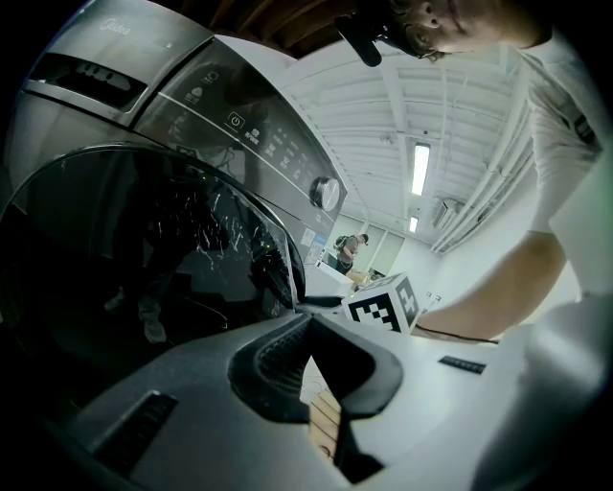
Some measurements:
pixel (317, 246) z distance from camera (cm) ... 33
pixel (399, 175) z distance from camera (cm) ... 248
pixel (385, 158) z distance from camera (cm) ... 230
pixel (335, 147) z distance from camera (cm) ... 272
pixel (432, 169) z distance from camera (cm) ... 178
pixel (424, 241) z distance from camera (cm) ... 416
